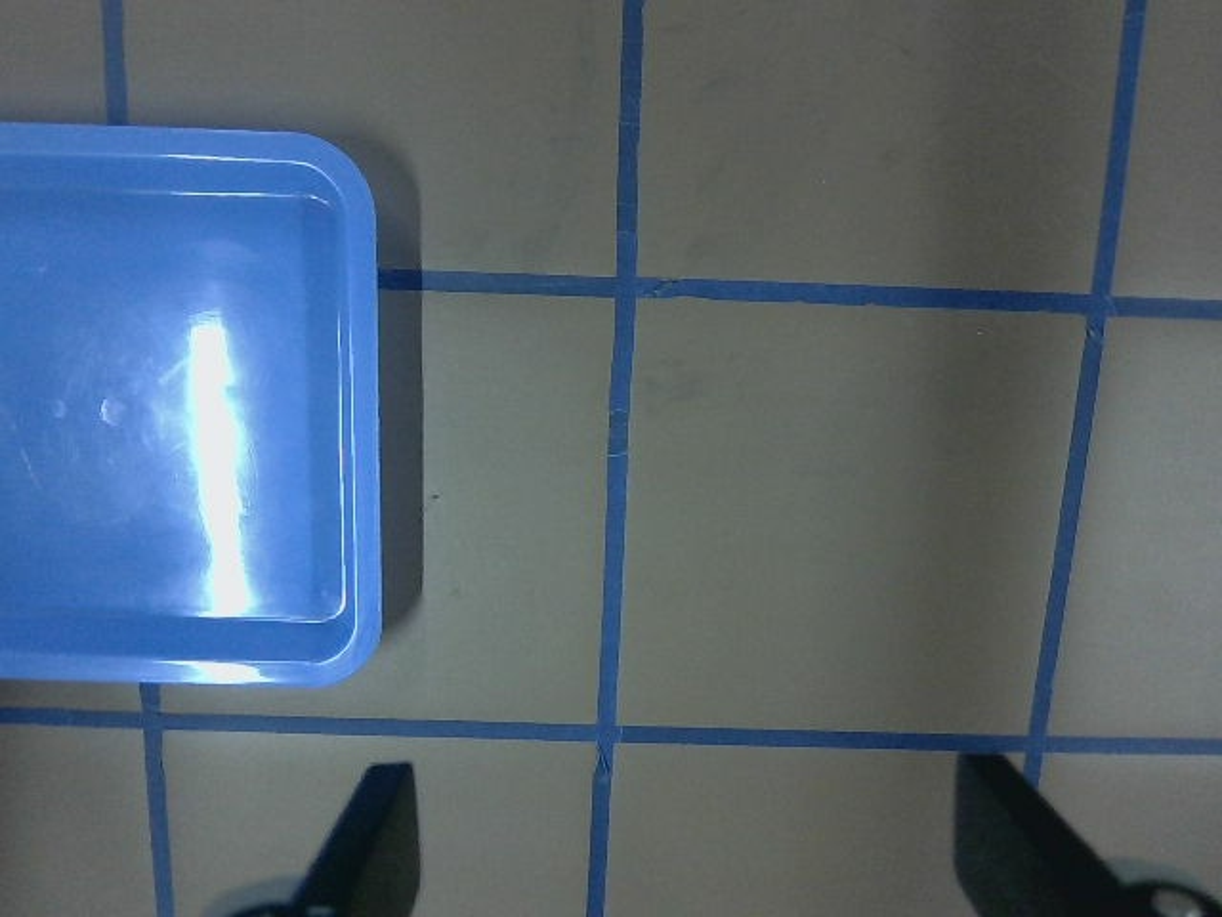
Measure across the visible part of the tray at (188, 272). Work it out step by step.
True size ~ 26.3 cm
Edge pixels: (189, 130), (189, 681)
Apparent size = 681 - 130 = 551 px
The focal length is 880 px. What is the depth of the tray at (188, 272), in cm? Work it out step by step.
Depth = focal length * true size / apparent size = 880 * 26.3 / 551 = 42.0 cm
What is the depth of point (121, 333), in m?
0.436
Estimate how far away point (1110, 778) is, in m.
0.495
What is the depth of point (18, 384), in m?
0.440
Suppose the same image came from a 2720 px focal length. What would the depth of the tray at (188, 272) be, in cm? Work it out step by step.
Depth = focal length * true size / apparent size = 2720 * 26.3 / 551 = 129.8 cm
